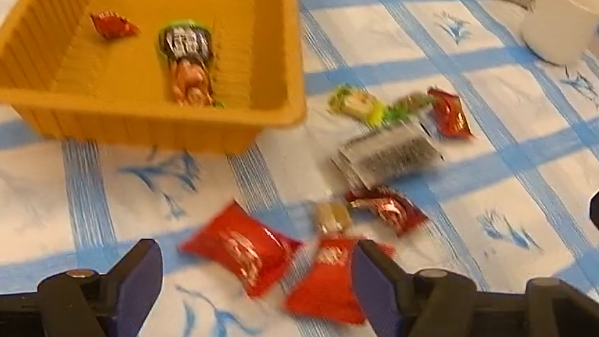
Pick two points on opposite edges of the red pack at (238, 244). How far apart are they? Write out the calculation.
Physical span ~ 5.5 cm
Edge pixels: (206, 223), (283, 275)
Span in the image = sqrt((283 - 206)**2 + (275 - 223)**2) = 93 px
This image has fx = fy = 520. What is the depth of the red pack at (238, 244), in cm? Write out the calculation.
Depth = focal length * physical span / span in the image = 520 * 5.5 / 93 = 30.8 cm
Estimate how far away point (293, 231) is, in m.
0.329
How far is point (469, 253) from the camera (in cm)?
33.1
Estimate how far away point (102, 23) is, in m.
0.420
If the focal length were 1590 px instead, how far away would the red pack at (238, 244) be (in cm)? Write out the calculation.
Depth = focal length * physical span / span in the image = 1590 * 5.5 / 93 = 94.0 cm
